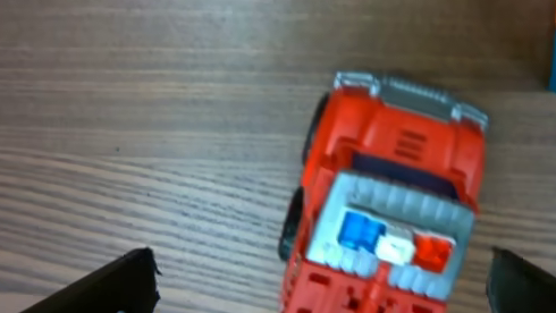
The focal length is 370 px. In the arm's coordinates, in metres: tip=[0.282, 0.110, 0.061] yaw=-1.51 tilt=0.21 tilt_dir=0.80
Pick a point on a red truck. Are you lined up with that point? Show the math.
Red truck: at (386, 204)
Where the gripper would land: (322, 256)
Offset right in the image ~ 0.016 m
Offset up in the image ~ 0.015 m
Image right, in the arm's axes = (cos(yaw), sin(yaw)) = (cos(-1.51), sin(-1.51)) = (0.061, -0.998)
Image up, in the arm's axes = (-sin(yaw), cos(yaw)) = (0.998, 0.061)
Move = offset right * image right + offset up * image up = 0.016 * (0.061, -0.998) + 0.015 * (0.998, 0.061) = (0.016, -0.015) m
Target = tip + move = (0.282, 0.110) + (0.016, -0.015) = (0.298, 0.095) m
Length of the move = sqrt(0.016**2 + (-0.015)**2) = 0.022 m
Lined up (within 0.02 m)? 0.022 >= 0.02, so no
